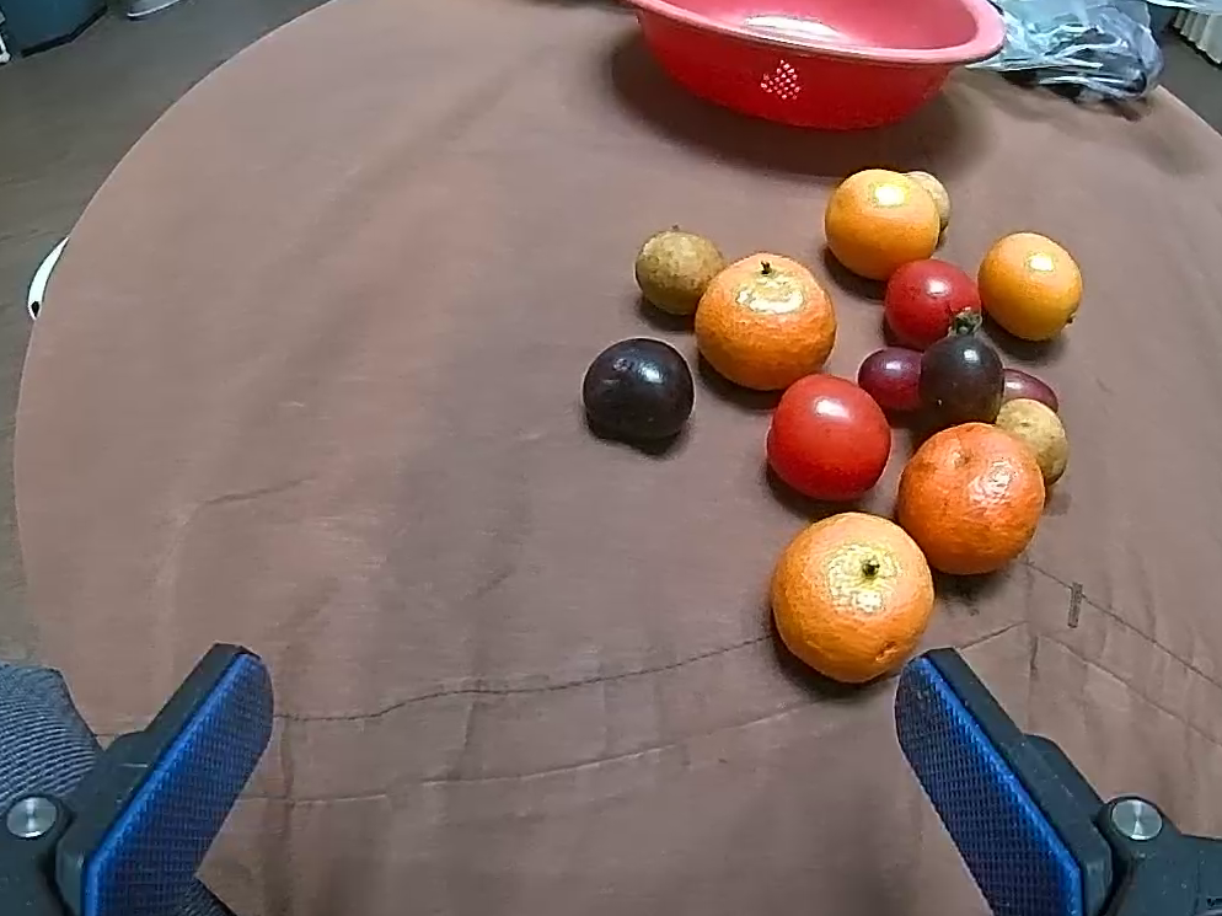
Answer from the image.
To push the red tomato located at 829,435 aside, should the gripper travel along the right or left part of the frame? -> right
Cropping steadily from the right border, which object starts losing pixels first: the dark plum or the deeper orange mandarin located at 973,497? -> the deeper orange mandarin
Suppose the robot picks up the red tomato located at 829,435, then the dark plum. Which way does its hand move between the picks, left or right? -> left
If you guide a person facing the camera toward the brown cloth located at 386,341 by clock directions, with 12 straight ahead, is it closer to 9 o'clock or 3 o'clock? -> 3 o'clock
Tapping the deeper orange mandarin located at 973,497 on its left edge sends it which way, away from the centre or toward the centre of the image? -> away from the centre
